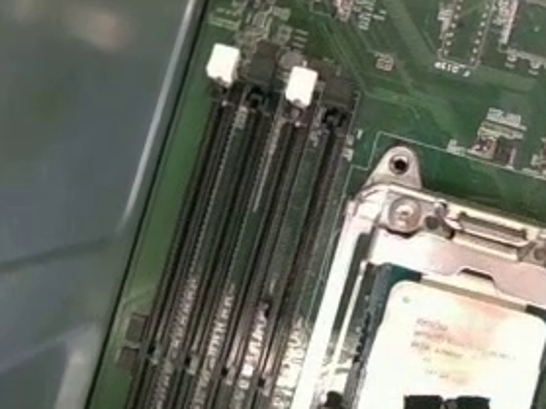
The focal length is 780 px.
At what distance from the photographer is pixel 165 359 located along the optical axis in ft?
0.722

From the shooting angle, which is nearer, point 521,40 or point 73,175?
point 73,175

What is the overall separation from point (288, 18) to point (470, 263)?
82mm

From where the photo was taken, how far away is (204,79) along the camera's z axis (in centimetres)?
21.5

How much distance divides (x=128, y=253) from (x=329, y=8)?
8.6 cm

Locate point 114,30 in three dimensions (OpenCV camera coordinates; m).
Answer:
(-0.033, -0.037, 0.170)

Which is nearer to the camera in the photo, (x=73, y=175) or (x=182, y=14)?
(x=73, y=175)

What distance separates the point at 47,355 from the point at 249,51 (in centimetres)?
9.1

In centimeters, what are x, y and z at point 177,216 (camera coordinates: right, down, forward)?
(-2.5, 0.3, 21.4)

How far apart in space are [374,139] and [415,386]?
0.215 feet

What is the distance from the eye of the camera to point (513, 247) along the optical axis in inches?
7.82

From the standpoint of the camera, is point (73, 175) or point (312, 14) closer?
point (73, 175)

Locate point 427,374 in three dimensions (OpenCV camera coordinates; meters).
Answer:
(0.040, 0.044, 0.202)

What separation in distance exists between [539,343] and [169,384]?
0.099 meters

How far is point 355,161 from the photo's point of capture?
210mm

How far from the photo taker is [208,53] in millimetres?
214

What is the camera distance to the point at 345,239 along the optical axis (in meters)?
0.209

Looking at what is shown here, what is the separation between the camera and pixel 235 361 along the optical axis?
8.49 inches

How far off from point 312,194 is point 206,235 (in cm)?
3.1

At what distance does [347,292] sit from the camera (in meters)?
0.210

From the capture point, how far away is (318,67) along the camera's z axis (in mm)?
210
